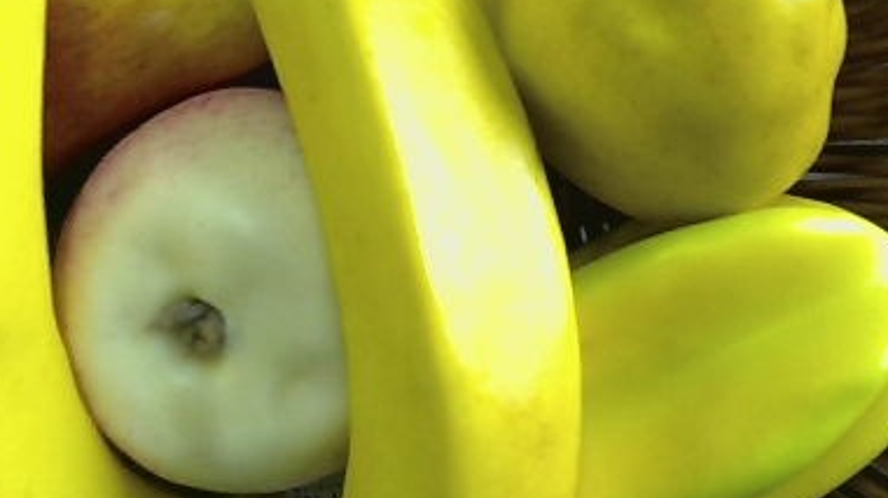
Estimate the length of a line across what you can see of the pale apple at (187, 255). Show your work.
True size ≈ 7.3 cm
Edges: (160, 112), (233, 491)
Size in the image = sqrt((233 - 160)^2 + (491 - 112)^2) = 386 px
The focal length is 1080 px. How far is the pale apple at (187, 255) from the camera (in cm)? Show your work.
Depth = focal length * true size / size in the image = 1080 * 7.3 / 386 = 20.4 cm
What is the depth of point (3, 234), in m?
0.183
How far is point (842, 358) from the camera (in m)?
0.193
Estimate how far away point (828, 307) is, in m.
0.195
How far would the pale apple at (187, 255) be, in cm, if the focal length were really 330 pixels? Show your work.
Depth = focal length * true size / size in the image = 330 * 7.3 / 386 = 6.2 cm
